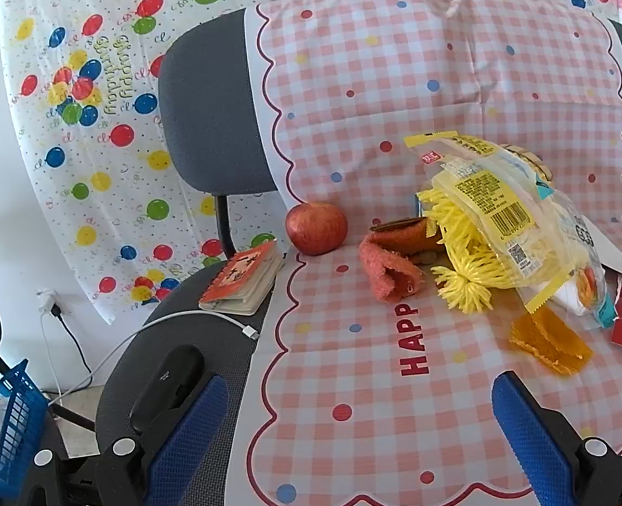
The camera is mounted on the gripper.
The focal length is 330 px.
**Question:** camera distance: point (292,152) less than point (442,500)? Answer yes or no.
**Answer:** No.

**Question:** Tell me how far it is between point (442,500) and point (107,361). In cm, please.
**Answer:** About 99.4 centimeters.

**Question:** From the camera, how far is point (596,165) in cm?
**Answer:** About 35.9 centimeters.

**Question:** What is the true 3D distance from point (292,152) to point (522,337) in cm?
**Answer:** About 34.2 centimeters.

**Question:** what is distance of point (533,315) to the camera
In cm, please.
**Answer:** About 23.9 centimeters.

